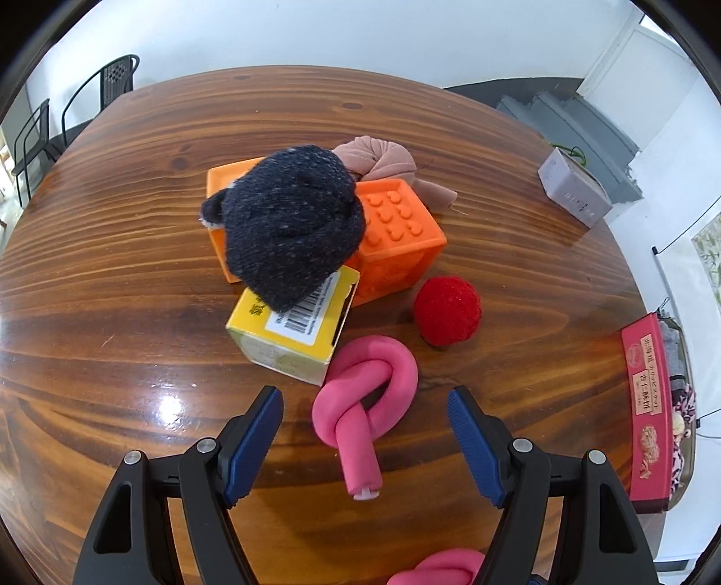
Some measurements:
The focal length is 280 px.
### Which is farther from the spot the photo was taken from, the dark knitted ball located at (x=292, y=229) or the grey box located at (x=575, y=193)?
The grey box.

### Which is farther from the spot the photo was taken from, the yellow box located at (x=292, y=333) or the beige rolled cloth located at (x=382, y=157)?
The beige rolled cloth.

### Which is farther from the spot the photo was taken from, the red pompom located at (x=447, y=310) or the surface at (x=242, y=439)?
The red pompom located at (x=447, y=310).

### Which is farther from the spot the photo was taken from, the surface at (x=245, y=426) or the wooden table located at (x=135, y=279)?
The wooden table located at (x=135, y=279).

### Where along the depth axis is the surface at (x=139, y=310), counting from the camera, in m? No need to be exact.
0.14 m.

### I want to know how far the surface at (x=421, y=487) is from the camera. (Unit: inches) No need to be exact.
5 in.

